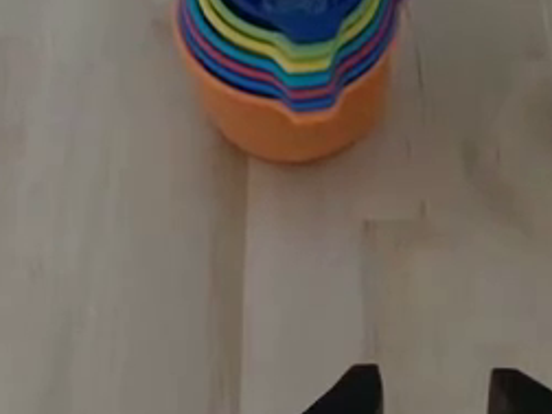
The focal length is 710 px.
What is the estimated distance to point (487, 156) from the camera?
305 millimetres

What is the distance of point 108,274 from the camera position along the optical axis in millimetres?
292

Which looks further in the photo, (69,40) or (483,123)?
(69,40)

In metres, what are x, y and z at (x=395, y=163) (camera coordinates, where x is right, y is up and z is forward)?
(0.052, 0.019, 0.307)

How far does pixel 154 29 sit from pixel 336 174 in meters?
0.113

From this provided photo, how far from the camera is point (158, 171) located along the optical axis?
31.2 centimetres

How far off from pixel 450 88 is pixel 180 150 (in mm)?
123

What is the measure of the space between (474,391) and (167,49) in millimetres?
205

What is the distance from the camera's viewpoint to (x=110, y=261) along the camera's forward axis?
0.294m

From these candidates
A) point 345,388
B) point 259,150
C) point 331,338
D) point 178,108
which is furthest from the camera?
point 178,108

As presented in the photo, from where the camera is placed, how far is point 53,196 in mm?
310

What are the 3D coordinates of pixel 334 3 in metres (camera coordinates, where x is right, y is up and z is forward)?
(0.022, 0.074, 0.267)

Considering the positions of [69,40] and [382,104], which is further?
[69,40]

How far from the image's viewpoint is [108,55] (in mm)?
343

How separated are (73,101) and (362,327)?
0.162 metres

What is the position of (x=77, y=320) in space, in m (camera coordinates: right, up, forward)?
(-0.075, -0.045, 0.283)

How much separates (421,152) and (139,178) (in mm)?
120

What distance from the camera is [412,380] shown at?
0.860 feet

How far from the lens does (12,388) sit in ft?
0.895

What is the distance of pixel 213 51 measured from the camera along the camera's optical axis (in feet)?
0.860

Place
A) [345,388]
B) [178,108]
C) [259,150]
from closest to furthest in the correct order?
[345,388], [259,150], [178,108]

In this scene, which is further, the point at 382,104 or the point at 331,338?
the point at 382,104

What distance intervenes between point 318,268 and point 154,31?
5.52 inches
